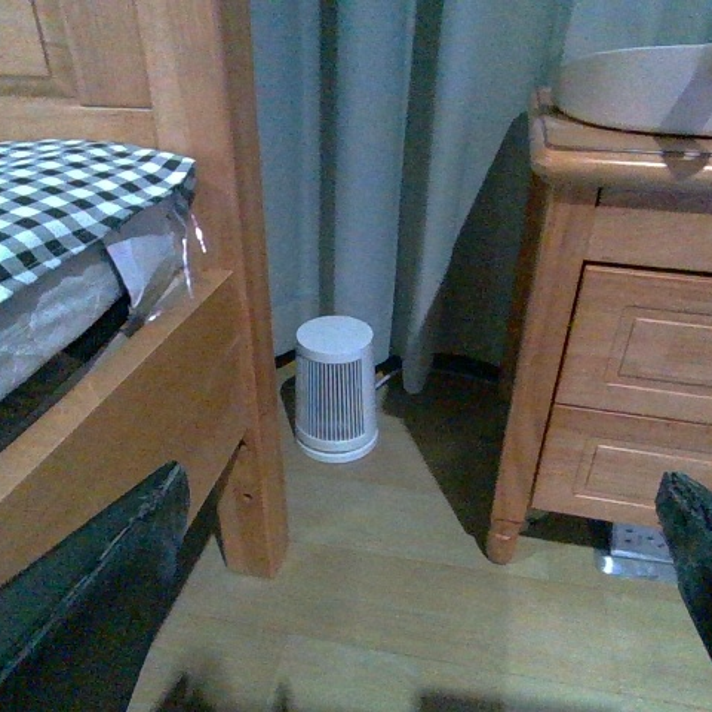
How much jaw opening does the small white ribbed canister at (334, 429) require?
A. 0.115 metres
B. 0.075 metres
A
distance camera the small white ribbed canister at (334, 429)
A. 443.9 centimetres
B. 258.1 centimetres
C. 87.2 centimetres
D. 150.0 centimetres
C
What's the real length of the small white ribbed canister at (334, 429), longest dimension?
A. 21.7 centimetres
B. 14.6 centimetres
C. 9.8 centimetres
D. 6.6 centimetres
A
